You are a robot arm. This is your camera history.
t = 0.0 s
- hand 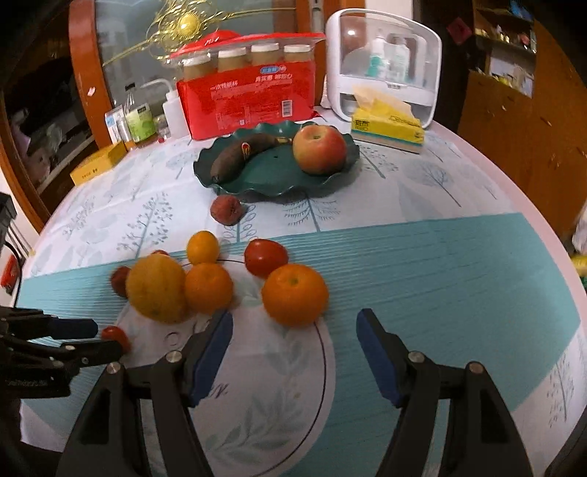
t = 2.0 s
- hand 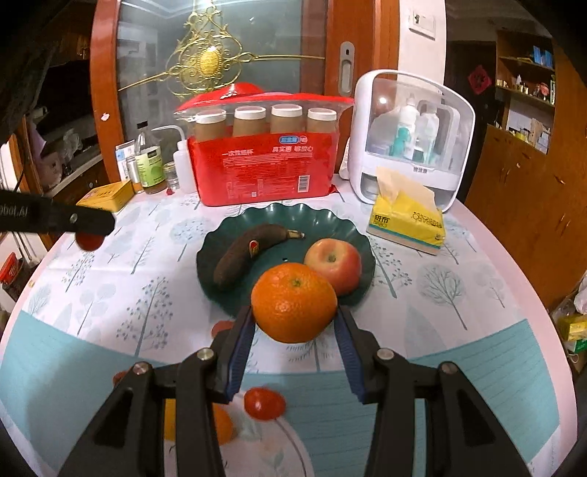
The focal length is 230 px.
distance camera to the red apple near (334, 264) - 24.0 centimeters
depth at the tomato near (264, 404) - 15.5 centimeters
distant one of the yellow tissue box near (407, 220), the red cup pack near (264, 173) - The red cup pack
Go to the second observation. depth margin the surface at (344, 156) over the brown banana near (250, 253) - 27.6 centimeters
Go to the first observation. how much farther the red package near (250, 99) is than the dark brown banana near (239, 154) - 8.6 centimeters
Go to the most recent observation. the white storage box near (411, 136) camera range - 38.9 centimeters
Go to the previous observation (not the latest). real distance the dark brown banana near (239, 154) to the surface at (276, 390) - 28.6 centimeters
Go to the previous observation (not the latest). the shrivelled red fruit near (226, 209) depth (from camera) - 21.9 centimeters
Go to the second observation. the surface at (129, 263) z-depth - 30.7 centimeters
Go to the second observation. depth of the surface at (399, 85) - 35.3 centimeters
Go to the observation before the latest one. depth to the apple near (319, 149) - 24.3 centimeters
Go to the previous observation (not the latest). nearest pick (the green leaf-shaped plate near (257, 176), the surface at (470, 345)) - The surface at (470, 345)
